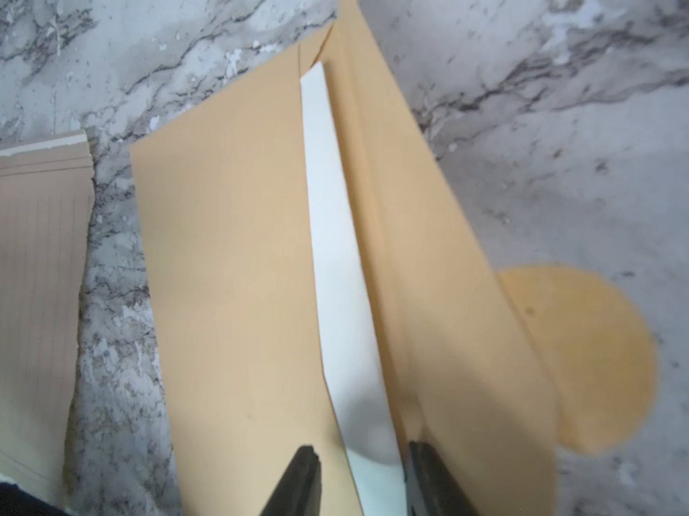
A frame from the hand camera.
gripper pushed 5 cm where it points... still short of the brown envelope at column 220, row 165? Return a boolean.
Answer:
True
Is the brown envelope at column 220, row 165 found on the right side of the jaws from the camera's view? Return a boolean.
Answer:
False
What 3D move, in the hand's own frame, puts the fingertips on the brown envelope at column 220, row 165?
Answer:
Left by 5.5 cm, then up by 7.0 cm, then forward by 7.2 cm
